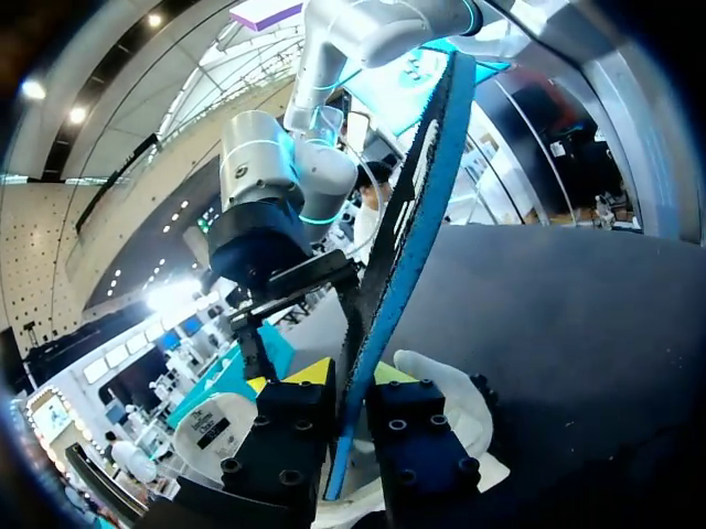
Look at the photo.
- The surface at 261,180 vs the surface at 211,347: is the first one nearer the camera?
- yep
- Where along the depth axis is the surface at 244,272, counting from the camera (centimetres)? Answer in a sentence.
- The estimated depth of the surface at 244,272 from the camera is 17 cm.
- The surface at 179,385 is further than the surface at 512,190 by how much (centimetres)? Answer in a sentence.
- Depth-wise, the surface at 179,385 exceeds the surface at 512,190 by 219 cm.
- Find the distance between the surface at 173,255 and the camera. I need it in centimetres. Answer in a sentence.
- The scene depth at the surface at 173,255 is 534 cm.
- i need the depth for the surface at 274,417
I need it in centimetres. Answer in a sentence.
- The z-distance from the camera to the surface at 274,417 is 6 cm.
